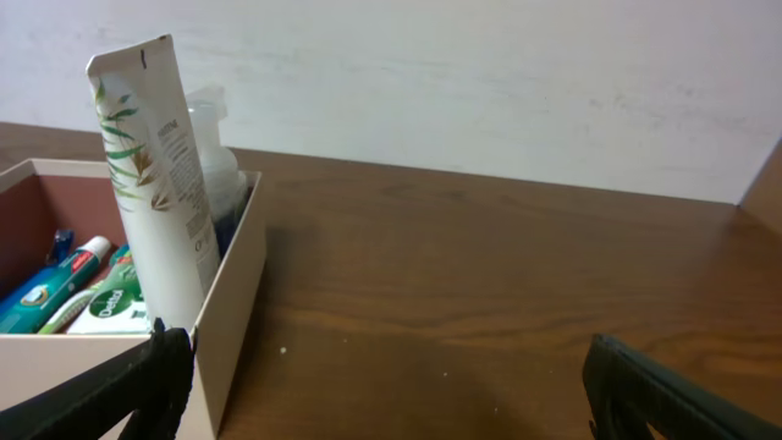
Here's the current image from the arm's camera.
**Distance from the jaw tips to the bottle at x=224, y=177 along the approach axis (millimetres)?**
Approximately 196 mm

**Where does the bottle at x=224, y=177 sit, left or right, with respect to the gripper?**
Left

